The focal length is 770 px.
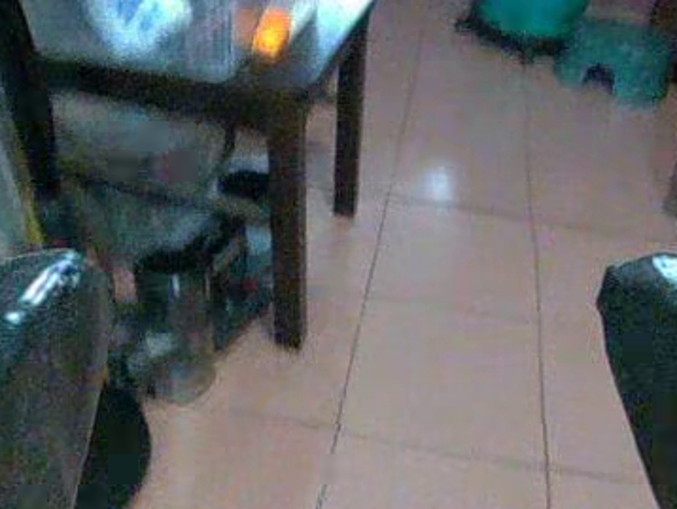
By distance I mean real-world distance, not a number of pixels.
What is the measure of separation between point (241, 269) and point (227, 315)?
6.5cm

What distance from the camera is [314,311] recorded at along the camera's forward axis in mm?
1153

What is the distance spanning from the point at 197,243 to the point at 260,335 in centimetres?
18.5

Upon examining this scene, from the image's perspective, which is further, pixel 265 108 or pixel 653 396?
pixel 265 108

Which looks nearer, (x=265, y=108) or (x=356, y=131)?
(x=265, y=108)

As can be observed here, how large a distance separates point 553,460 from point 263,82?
22.86 inches

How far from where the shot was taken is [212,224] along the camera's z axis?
3.455 feet

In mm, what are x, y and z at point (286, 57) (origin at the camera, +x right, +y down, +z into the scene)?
(-60, -228, 899)

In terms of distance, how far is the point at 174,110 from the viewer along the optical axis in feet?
2.904

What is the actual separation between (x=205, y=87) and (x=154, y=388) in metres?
0.402

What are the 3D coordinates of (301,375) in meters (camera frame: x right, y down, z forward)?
(-0.050, 0.166, 1.057)

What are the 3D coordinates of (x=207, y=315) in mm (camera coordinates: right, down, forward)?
(-167, 77, 987)

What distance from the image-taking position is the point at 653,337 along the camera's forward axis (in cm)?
8.6

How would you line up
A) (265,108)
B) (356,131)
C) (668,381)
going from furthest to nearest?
(356,131)
(265,108)
(668,381)

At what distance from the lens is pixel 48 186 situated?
983mm

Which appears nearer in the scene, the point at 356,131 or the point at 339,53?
the point at 339,53

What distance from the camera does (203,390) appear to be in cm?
103.0

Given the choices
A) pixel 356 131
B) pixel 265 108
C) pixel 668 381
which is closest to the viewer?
pixel 668 381

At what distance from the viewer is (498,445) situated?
38.45 inches

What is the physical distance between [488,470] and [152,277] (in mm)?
475

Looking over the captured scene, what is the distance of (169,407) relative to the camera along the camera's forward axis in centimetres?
100.9

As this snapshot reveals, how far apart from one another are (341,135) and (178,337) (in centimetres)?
44.1

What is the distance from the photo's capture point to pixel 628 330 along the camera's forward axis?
0.301ft
